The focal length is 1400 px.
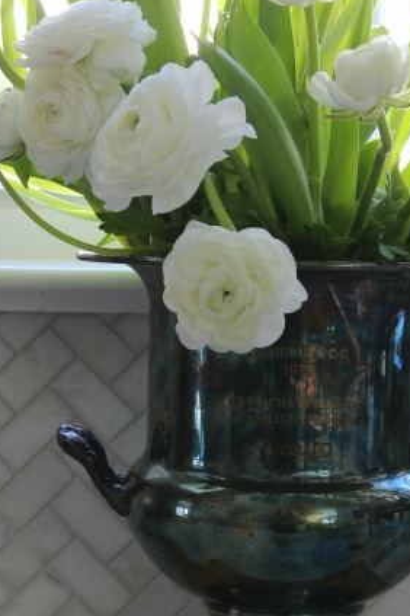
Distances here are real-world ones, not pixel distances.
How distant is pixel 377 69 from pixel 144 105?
0.13m

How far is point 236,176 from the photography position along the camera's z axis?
2.98ft

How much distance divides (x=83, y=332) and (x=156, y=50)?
359 mm

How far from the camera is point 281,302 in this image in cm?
78

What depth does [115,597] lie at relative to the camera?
1183 mm

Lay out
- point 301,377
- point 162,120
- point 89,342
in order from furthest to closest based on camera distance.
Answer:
point 89,342 > point 301,377 > point 162,120

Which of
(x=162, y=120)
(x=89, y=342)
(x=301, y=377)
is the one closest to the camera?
(x=162, y=120)

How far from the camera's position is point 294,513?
2.90ft

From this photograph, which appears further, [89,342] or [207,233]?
[89,342]

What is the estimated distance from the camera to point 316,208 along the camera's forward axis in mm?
882

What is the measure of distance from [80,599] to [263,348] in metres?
0.39

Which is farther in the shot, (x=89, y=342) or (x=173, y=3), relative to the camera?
(x=89, y=342)

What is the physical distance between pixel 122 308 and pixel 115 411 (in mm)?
89

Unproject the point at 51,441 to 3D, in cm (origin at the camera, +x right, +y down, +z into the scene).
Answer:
(-13, 11, 119)

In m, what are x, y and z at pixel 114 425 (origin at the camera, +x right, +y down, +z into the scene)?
(-0.08, 0.10, 1.18)

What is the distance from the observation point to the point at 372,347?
0.91 meters

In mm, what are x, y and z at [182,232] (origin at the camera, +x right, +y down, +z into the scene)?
(-14, -48, 894)

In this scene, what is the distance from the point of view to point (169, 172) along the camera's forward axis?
760mm

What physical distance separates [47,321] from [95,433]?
0.10 meters

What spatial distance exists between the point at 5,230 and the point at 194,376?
422 mm

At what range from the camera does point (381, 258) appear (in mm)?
898

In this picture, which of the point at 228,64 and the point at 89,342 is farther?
the point at 89,342

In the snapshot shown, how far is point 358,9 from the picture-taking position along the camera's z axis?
0.91 metres
